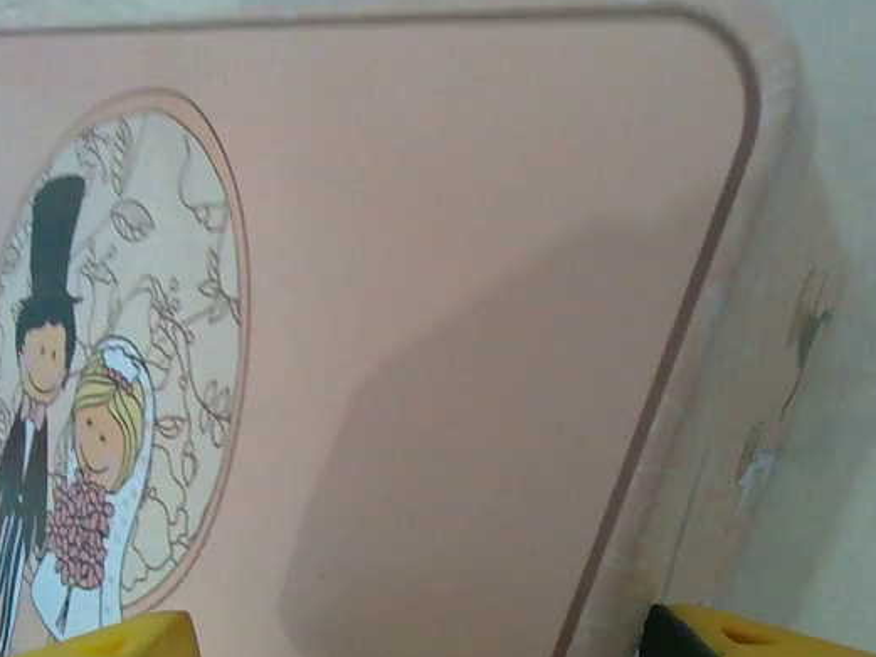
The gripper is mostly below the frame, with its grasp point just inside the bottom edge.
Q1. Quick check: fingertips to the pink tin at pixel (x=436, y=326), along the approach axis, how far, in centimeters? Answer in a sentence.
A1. Ignoring sideways offset, the pink tin at pixel (x=436, y=326) is ahead of the fingertips along the gripper's axis by 1.7cm.

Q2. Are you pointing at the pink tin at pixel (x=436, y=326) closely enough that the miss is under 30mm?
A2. no

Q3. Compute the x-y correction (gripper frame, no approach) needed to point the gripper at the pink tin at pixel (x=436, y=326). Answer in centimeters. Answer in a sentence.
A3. The alignment correction needed for the pink tin at pixel (x=436, y=326) in gripper coordinates is 0.2cm right and 4.1cm up.

